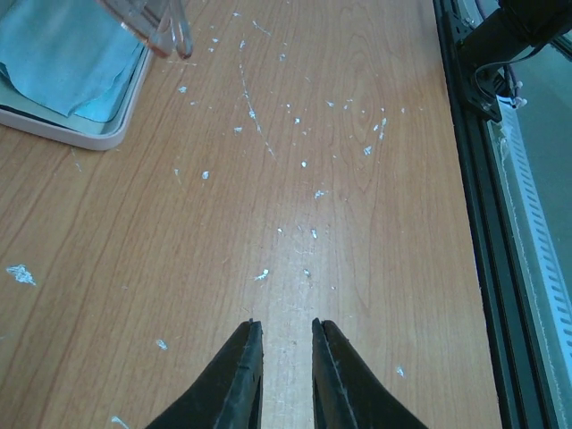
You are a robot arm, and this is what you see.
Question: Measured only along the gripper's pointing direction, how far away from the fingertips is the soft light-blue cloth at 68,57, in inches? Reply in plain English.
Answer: The approach-axis offset between the TCP and the soft light-blue cloth at 68,57 is 5.9in.

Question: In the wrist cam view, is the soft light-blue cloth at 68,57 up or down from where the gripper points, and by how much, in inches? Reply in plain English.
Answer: Seen from the wrist camera, the soft light-blue cloth at 68,57 sits off the gripper axis vertically, at 2.8in up.

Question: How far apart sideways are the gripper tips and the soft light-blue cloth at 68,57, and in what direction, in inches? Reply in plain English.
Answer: The side-to-side move that centers the gripper on the soft light-blue cloth at 68,57 is 5.1in to the left.

